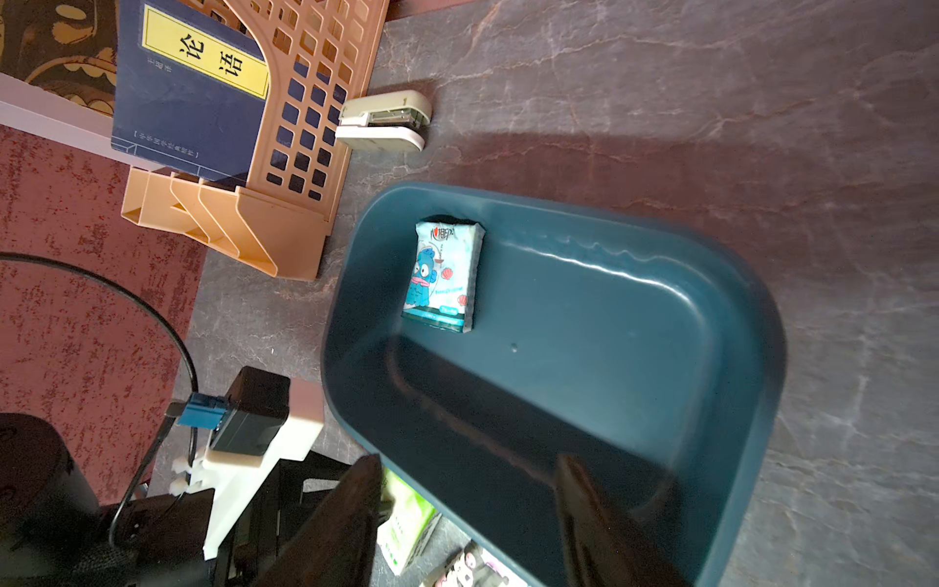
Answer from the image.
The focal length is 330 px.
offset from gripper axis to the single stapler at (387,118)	Left by 73 mm, then up by 82 mm.
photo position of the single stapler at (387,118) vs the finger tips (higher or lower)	Higher.
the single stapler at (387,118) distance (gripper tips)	296 mm.
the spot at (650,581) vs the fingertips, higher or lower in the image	Lower.
